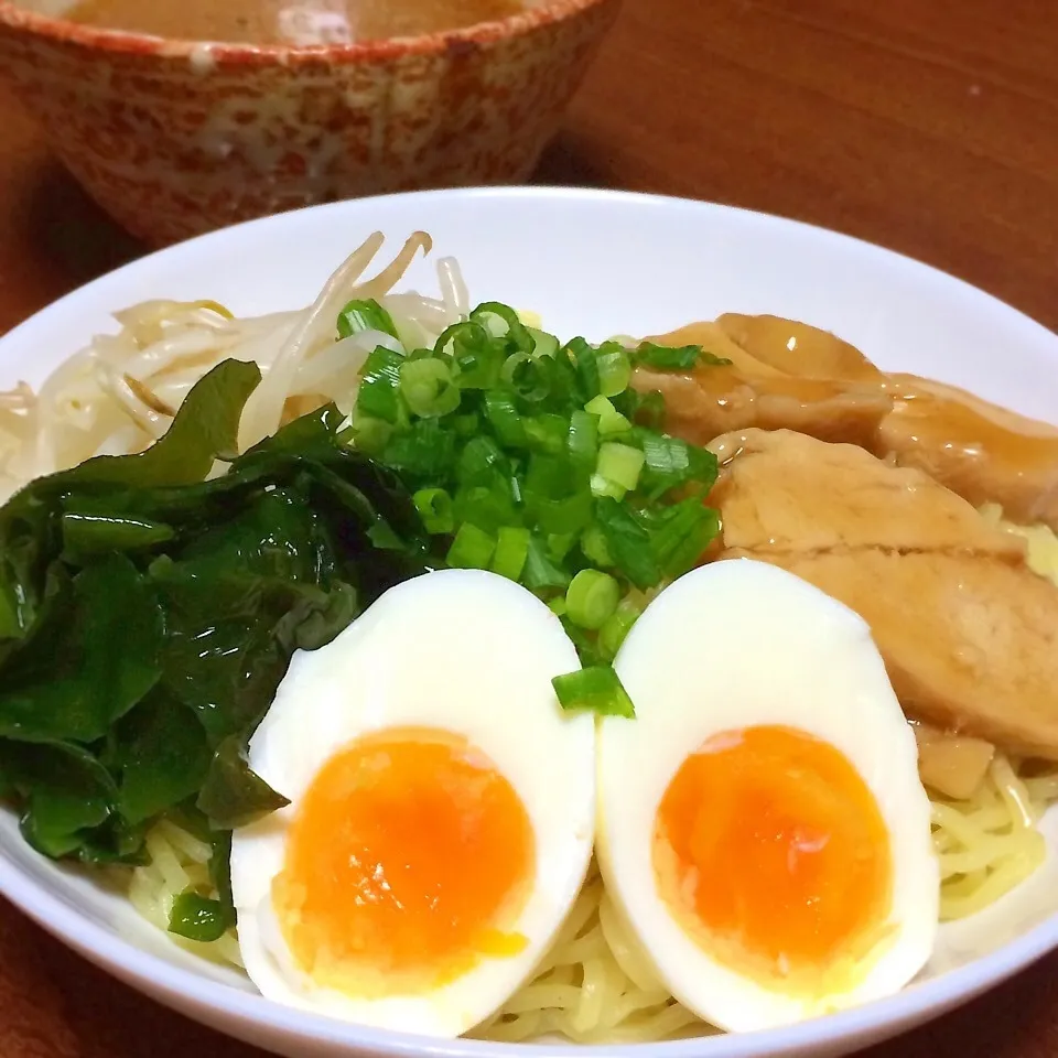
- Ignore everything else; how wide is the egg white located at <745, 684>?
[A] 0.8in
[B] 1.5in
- [B] 1.5in
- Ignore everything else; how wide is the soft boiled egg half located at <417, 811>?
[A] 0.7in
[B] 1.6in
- [B] 1.6in
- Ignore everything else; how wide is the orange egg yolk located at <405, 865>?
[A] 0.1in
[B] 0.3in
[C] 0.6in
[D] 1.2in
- [D] 1.2in
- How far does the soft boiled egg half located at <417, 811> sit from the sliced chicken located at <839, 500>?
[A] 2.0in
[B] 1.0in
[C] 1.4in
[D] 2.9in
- [D] 2.9in
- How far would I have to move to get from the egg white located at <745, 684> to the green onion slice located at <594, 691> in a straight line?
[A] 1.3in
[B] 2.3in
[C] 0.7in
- [C] 0.7in
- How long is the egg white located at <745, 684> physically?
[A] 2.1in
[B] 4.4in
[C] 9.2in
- [A] 2.1in
